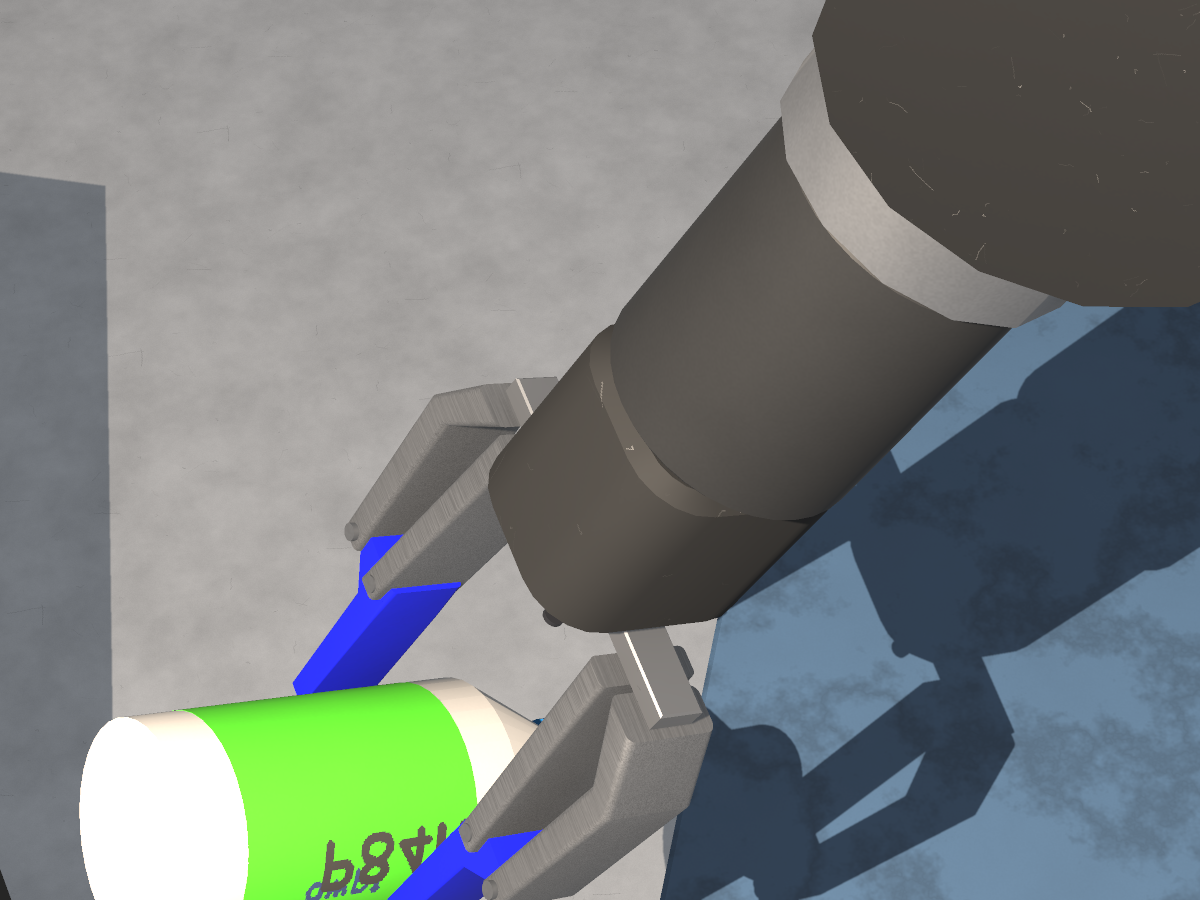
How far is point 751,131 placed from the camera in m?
2.52

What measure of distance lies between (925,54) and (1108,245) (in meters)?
0.05

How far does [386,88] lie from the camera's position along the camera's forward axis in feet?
8.42

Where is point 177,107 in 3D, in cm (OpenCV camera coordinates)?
(-38.4, -31.1, 255.5)

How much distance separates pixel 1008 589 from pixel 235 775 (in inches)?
18.21

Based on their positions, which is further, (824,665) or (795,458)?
(824,665)

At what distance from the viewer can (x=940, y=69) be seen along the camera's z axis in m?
0.47

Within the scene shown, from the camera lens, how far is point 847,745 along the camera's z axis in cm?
101.9

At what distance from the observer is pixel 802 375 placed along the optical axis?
1.777 feet

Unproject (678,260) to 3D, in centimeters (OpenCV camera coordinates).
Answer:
(1.6, -3.8, 56.2)

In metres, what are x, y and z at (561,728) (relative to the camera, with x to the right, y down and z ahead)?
(-0.009, 0.062, 0.627)

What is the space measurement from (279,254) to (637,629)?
1854mm

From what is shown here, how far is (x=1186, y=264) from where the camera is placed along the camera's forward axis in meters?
0.48

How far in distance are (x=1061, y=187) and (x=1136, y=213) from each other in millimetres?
13

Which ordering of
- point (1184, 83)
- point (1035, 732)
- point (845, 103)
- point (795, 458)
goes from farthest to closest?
point (1035, 732) > point (795, 458) > point (845, 103) > point (1184, 83)

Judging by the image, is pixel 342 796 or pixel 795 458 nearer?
pixel 795 458

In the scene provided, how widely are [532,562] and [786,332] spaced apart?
3.76 inches

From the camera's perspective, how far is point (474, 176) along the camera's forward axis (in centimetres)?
249.5

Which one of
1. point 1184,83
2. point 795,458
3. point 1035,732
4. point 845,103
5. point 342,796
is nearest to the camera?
point 1184,83

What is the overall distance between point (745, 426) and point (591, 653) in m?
1.63

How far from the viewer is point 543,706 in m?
2.14

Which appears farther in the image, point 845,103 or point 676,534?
point 676,534

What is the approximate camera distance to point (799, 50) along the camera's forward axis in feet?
8.49
